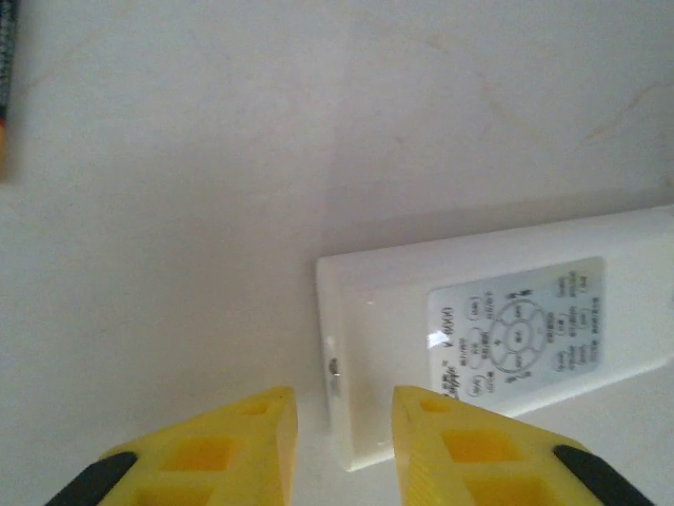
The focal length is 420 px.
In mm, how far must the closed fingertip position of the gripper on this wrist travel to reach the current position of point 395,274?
32

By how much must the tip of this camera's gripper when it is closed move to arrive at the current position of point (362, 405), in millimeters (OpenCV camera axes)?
(4, 1, 4)

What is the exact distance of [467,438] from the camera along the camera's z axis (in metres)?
0.070

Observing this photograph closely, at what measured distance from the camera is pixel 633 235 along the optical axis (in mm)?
124

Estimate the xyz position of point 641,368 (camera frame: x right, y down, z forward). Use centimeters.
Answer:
(9.8, 3.7, 13.2)

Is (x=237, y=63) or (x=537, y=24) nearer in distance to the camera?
(x=237, y=63)

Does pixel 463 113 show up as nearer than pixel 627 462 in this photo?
Yes

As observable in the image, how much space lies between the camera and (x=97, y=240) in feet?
0.295

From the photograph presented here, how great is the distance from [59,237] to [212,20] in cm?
5.8

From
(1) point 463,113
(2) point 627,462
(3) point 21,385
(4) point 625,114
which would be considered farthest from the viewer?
(2) point 627,462

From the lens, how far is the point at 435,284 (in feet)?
0.330

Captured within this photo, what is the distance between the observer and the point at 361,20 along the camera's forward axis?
0.103 metres

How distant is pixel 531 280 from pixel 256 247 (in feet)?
0.240

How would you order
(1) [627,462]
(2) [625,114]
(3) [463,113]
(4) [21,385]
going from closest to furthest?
(4) [21,385] → (3) [463,113] → (2) [625,114] → (1) [627,462]

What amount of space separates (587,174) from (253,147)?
10.9cm

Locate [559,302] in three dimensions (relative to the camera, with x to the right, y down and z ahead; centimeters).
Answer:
(6.2, 1.4, 11.5)

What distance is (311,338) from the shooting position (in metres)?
0.110

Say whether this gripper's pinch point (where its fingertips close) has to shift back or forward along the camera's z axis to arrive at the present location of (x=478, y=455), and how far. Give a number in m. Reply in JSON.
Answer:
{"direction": "back", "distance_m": 0.022}

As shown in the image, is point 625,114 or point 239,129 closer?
point 239,129

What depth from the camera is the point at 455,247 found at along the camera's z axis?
0.109 metres

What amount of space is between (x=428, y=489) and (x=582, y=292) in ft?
0.277

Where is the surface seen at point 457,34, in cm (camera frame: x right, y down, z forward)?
(3.3, -6.0, 11.3)

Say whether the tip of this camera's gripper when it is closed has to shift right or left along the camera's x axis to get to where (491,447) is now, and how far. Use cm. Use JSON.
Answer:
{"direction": "right", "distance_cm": 2.5}

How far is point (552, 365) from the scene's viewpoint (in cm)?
11.7

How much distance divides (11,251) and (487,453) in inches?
3.97

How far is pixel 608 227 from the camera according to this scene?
0.411 ft

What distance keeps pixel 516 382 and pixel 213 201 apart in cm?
9.3
